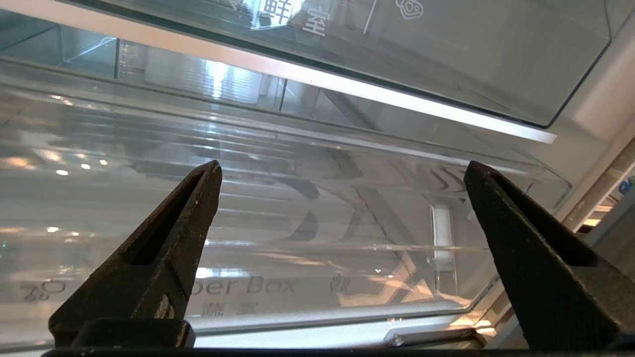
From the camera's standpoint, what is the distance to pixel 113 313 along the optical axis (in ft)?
0.212

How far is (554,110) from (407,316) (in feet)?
0.659

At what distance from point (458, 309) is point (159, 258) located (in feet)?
0.994

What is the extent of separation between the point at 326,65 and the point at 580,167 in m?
0.210

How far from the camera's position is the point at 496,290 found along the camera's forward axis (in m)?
0.301

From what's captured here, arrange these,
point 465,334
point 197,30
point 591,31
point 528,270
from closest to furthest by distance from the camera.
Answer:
1. point 528,270
2. point 197,30
3. point 591,31
4. point 465,334

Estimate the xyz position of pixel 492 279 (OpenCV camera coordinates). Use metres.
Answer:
(0.162, 0.094, 0.294)

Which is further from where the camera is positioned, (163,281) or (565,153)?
(565,153)

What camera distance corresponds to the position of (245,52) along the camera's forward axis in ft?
0.488

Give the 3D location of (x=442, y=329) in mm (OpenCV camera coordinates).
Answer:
(120, 146, 305)

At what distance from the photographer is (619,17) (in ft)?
0.630

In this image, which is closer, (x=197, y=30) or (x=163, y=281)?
(x=163, y=281)

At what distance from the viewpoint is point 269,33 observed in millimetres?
151

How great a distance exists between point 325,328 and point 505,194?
19.7cm

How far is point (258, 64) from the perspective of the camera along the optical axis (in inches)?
6.02

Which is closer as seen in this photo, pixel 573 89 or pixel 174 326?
pixel 174 326

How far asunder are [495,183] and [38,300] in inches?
9.31

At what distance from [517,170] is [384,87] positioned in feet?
0.475

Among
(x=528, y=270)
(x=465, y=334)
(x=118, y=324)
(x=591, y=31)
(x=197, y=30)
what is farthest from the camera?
(x=465, y=334)

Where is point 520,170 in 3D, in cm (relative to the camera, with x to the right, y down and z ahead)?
(15.7, -0.6, 24.6)

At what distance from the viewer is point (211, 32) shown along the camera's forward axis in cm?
14.5

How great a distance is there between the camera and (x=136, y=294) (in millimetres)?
69

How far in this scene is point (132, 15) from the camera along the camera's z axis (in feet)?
0.436
